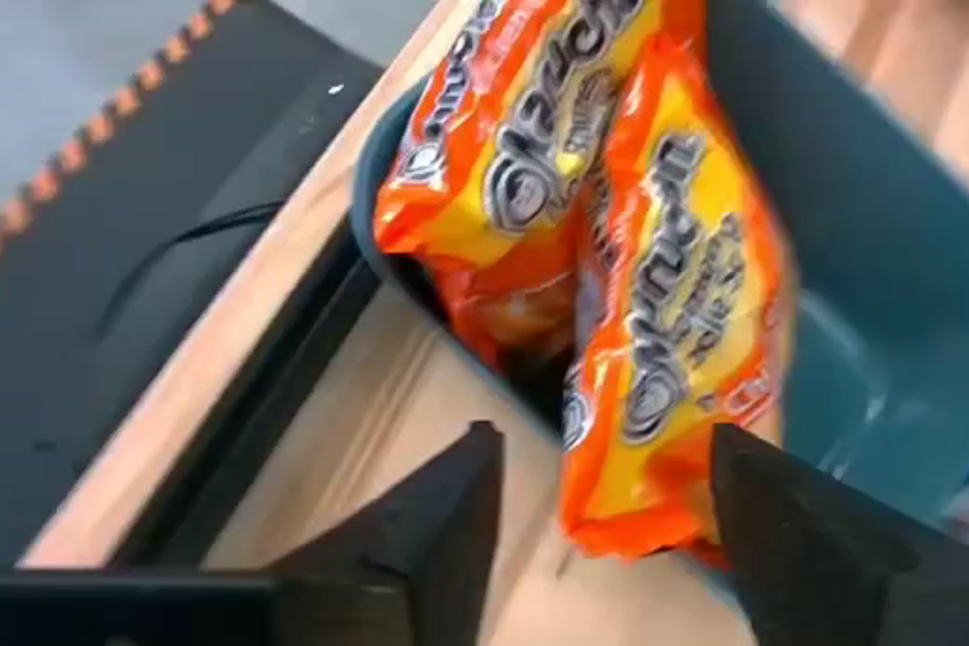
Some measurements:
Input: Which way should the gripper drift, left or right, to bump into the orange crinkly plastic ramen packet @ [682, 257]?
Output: right
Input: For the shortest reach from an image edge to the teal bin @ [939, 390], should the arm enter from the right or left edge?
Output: right
